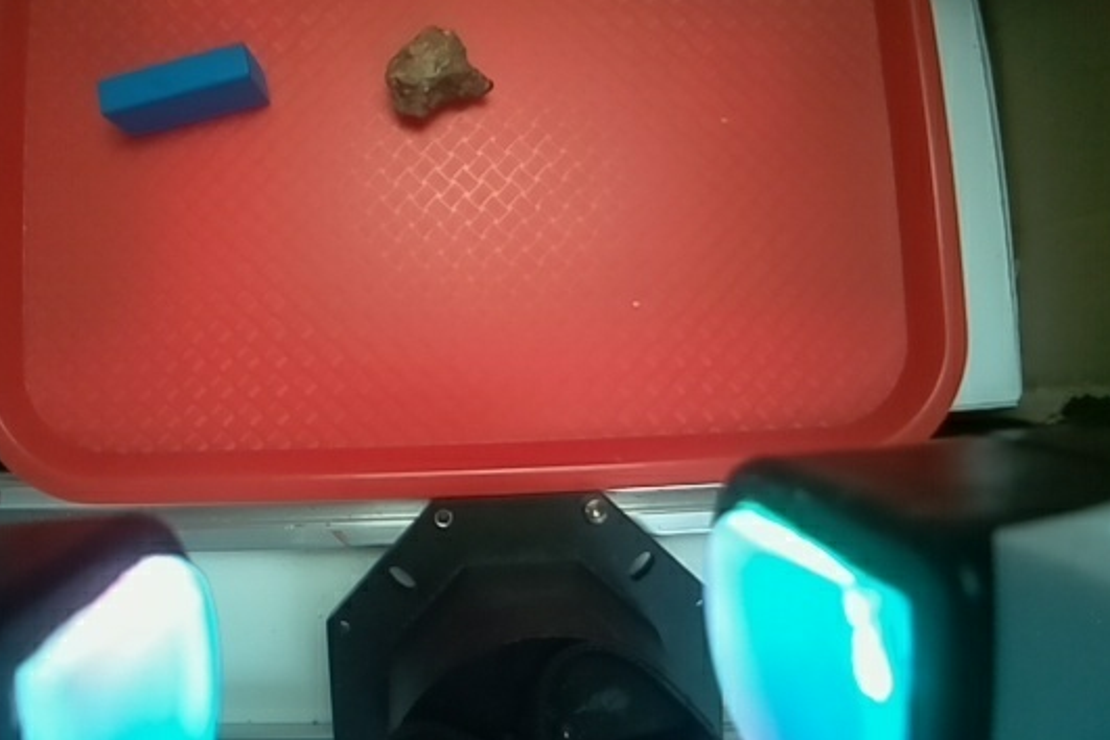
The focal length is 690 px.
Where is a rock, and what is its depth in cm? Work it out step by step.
Pixel: (437, 70)
Endpoints: (391, 108), (467, 53)
Size in pixels = sqrt((467 - 391)^2 + (108 - 53)^2) = 94 px
Actual size: about 3.7 cm
Distance = focal length * actual size / size in pixels = 690 * 3.7 / 94 = 27.2 cm
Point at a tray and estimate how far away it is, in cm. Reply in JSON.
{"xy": [463, 350], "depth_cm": 27.9}
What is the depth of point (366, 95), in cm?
28.6
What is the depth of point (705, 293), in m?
0.283
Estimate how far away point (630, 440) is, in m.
0.277
